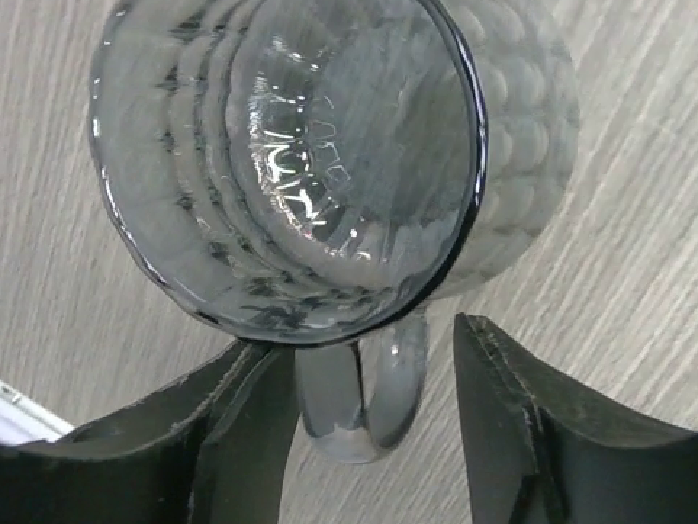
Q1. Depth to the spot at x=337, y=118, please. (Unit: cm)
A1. 17.8 cm

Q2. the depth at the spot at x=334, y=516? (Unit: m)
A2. 0.239 m

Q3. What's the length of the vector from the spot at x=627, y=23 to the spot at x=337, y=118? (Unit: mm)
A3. 89 mm

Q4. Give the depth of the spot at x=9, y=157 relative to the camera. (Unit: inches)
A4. 9.7 in

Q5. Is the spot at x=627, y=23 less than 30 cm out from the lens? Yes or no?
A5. yes

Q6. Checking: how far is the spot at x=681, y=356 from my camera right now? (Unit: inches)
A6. 6.9 in

